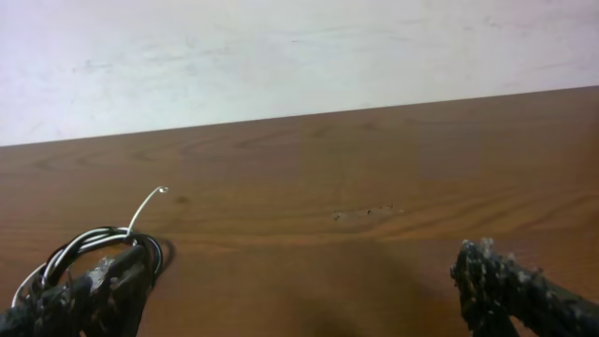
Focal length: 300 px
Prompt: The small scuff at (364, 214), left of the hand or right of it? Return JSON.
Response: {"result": "right"}

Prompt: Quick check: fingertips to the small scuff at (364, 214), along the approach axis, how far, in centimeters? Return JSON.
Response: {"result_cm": 22}

